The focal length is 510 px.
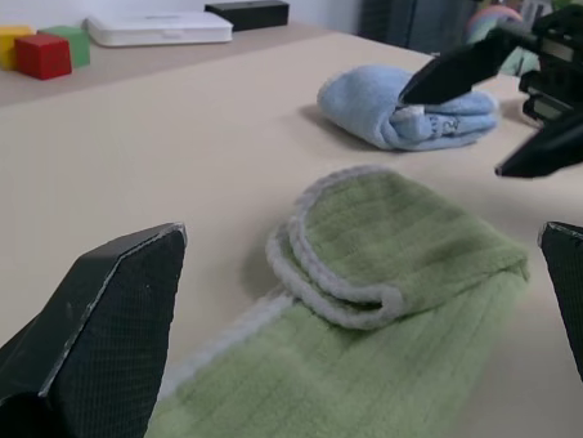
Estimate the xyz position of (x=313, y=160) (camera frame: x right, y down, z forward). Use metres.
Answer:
(0.019, -0.050, 0.430)

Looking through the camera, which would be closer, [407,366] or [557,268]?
[557,268]

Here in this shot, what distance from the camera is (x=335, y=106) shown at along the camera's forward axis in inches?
19.16

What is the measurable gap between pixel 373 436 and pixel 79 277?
16.1 cm

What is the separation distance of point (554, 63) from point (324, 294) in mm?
169

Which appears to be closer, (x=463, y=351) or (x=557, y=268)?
(x=557, y=268)

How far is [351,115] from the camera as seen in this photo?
18.35 inches

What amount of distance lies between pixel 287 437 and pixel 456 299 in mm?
128

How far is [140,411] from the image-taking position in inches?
3.13

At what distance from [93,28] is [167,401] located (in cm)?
61.0

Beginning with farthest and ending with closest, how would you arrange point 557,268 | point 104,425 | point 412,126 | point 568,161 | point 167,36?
point 167,36 → point 412,126 → point 568,161 → point 557,268 → point 104,425

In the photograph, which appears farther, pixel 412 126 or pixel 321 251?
pixel 412 126

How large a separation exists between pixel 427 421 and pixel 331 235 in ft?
0.377

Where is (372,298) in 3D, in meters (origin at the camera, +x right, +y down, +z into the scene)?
(0.041, 0.039, 0.252)

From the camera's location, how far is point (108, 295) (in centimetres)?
7.1

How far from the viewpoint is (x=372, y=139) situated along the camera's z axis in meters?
0.453

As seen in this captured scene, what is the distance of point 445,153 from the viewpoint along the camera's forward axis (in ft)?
1.557

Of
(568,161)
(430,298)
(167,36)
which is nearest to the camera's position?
(568,161)

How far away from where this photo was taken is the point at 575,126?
8.12 inches

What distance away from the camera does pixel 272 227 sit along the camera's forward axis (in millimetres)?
332

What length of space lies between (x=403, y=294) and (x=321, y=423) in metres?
0.087

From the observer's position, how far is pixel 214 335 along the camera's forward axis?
0.791 ft

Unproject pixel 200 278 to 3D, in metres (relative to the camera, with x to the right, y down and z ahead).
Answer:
(-0.049, 0.032, 0.278)
